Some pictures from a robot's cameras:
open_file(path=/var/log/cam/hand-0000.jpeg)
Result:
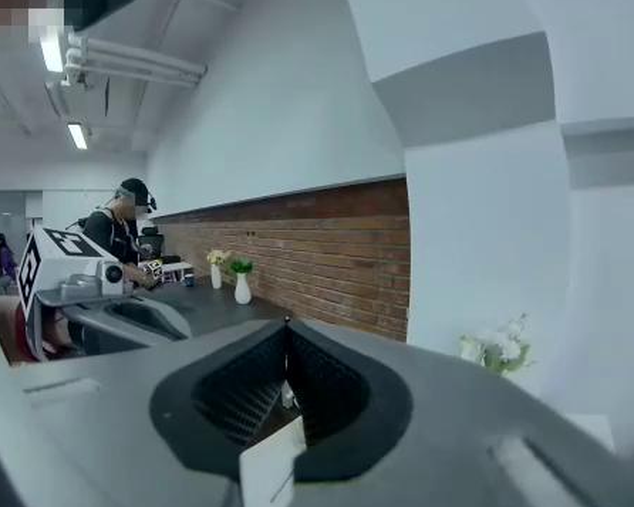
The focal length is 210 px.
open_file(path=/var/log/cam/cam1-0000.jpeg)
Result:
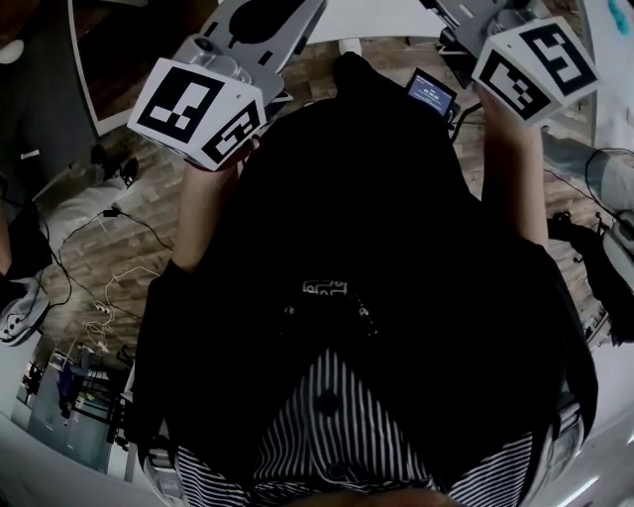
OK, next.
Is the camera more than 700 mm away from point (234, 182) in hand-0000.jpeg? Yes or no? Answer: yes
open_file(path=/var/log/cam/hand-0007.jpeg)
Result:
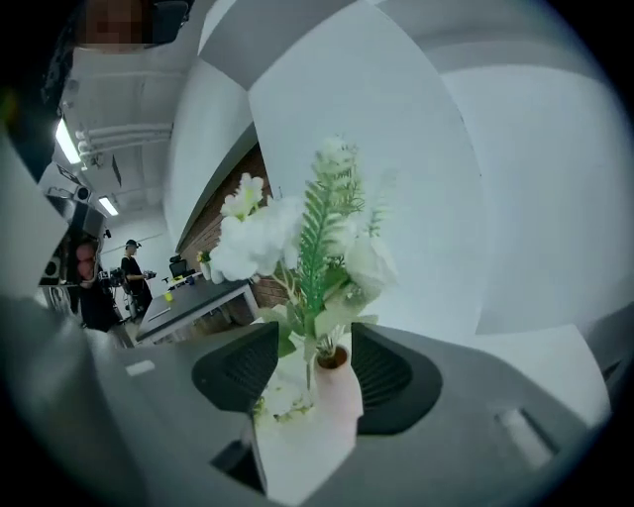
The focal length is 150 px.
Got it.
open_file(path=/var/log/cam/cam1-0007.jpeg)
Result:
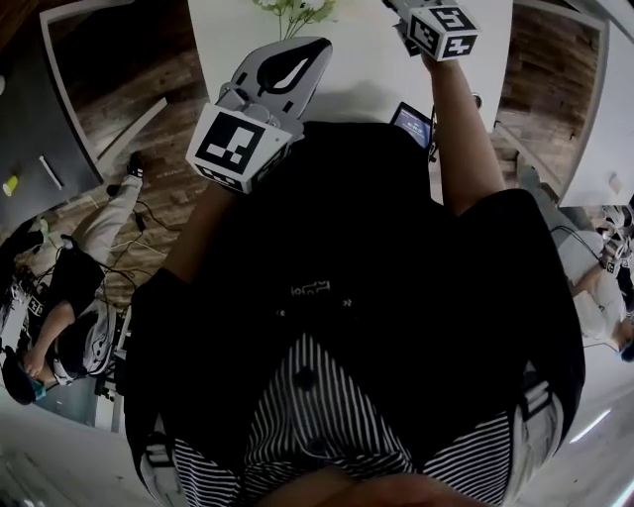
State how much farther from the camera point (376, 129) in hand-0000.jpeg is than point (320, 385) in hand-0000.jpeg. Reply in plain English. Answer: The camera's distance to point (376, 129) in hand-0000.jpeg is greater than its distance to point (320, 385) in hand-0000.jpeg by 485 mm.
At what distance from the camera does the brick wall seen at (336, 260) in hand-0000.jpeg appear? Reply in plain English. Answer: From the lens, the brick wall seen at (336, 260) in hand-0000.jpeg is about 936 mm away.
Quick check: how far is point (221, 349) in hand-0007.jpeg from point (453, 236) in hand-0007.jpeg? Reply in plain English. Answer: The real-world distance between point (221, 349) in hand-0007.jpeg and point (453, 236) in hand-0007.jpeg is approximately 263 mm.
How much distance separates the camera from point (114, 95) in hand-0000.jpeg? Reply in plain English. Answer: Point (114, 95) in hand-0000.jpeg has a depth from the camera of 1548 mm.
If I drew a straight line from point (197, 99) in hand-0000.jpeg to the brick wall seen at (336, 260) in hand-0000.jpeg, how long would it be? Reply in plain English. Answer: The Euclidean distance from point (197, 99) in hand-0000.jpeg to the brick wall seen at (336, 260) in hand-0000.jpeg measures 1801 mm.
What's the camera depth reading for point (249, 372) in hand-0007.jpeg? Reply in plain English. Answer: The depth of point (249, 372) in hand-0007.jpeg is 61 mm.
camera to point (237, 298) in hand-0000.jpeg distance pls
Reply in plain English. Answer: The estimated depth of point (237, 298) in hand-0000.jpeg from the camera is 1262 mm.
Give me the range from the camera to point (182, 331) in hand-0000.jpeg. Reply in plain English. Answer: Looking through the camera, point (182, 331) in hand-0000.jpeg is about 145 mm away.
